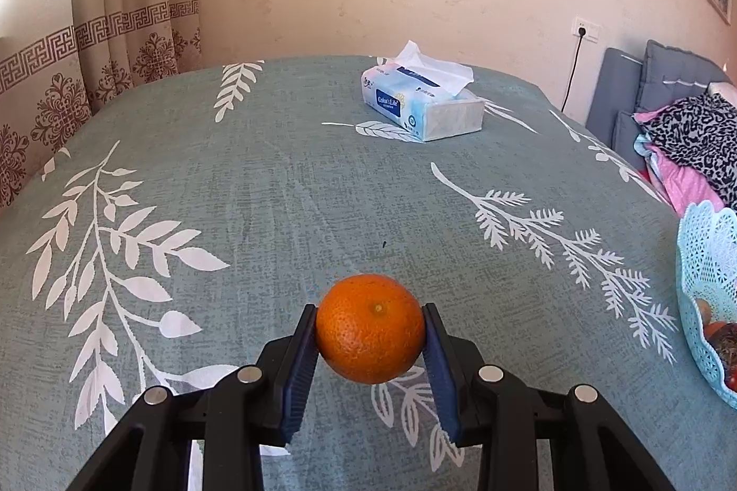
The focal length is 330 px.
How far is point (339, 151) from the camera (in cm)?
29.3
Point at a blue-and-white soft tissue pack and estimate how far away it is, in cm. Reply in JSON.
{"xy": [422, 102], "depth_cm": 29.5}
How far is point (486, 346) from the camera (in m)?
0.164
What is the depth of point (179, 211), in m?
0.225
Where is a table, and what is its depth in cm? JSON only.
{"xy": [267, 209], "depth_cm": 23.4}
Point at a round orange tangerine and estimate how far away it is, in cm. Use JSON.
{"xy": [370, 336], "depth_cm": 9.9}
